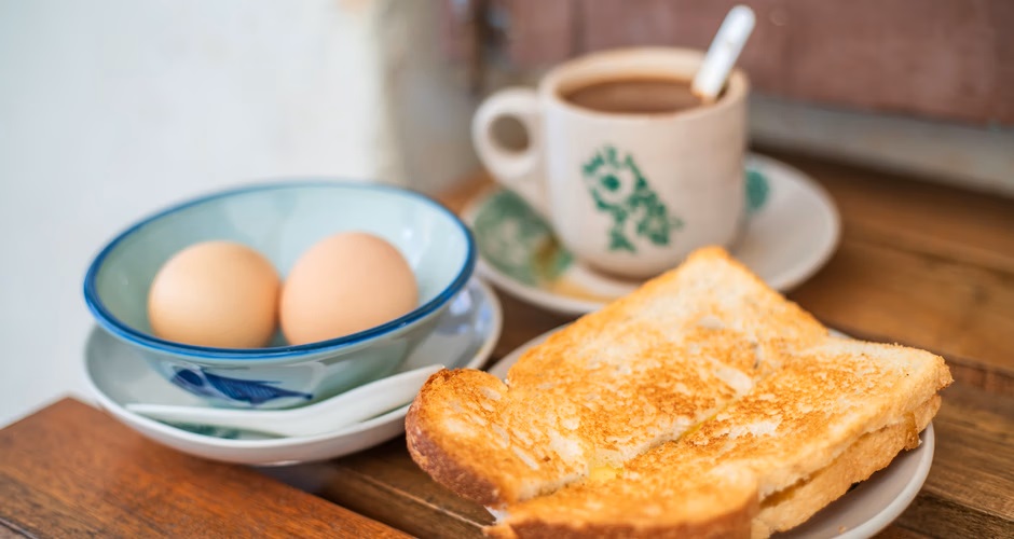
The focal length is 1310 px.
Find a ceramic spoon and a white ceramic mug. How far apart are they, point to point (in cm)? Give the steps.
Ceramic spoon: pixel (303, 415), depth ≈ 39.2 cm
White ceramic mug: pixel (624, 163), depth ≈ 48.2 cm
Difference across the image ≈ 13.3 cm
Depth difference = 48.2 - 39.2 = 9.0 cm
Total distance = √(difference across the image² + depth difference²) = √(13.3² + 9.0²) = 16.1 cm
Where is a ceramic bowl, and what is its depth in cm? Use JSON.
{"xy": [282, 245], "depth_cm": 48.0}
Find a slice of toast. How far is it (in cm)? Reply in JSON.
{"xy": [606, 384], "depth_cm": 39.9}
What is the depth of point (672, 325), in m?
0.42
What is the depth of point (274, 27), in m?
0.67
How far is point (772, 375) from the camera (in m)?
0.40
